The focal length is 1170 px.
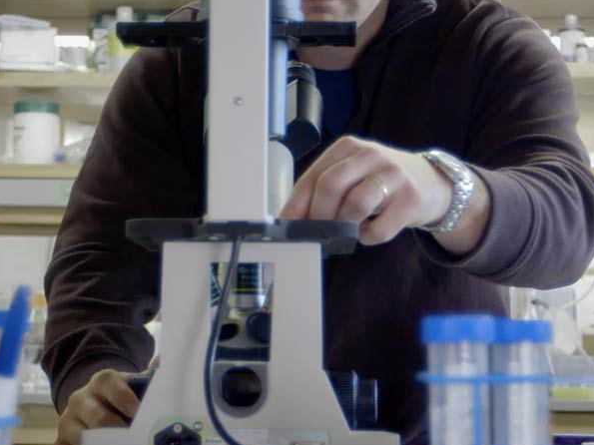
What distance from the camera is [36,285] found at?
3.73 metres

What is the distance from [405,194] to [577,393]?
178 centimetres

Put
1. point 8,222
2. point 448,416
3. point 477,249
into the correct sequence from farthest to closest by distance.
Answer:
point 8,222
point 477,249
point 448,416

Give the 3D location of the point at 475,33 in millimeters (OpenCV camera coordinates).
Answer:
(221, -235, 1473)

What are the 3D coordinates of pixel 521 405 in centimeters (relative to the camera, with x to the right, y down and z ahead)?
(13, 11, 71)

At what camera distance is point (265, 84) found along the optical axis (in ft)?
2.79

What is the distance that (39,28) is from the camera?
3.01 metres

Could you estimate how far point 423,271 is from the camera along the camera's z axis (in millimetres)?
1454

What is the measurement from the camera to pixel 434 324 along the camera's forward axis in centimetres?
70

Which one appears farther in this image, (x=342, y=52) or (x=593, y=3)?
(x=593, y=3)

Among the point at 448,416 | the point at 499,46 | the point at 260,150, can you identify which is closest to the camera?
the point at 448,416

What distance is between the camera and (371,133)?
1518mm

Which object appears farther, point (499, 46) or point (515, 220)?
point (499, 46)

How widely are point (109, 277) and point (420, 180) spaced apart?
2.08ft

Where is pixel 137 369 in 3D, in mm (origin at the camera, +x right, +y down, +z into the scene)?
(-194, 178, 1411)

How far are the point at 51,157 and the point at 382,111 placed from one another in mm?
1672

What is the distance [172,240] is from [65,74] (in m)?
2.15

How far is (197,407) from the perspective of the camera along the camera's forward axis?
3.02ft

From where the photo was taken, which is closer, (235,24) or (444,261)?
(235,24)

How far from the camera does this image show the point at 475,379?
67 centimetres

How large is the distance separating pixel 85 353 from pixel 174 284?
0.50 metres

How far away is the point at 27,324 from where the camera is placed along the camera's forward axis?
71 centimetres

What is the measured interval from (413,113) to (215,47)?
67 cm
